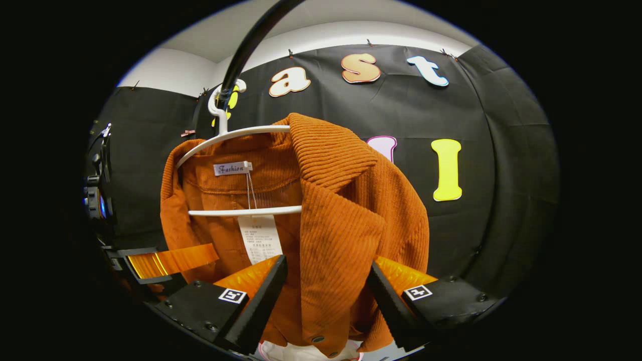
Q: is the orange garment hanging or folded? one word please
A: hanging
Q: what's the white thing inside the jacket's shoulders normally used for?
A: hanging up clothes
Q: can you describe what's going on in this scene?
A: an orange corduroy jacket is on a white hanger right in front of a gripper with two black and orange fingers. behind it there's a black backdrop with big colorful letters stuck on it. the view is round and distorted, like a fisheye lens.
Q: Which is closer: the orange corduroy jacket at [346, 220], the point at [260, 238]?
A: orange corduroy jacket
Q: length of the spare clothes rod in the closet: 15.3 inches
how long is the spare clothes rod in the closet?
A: the spare clothes rod is 15.3 inches long.
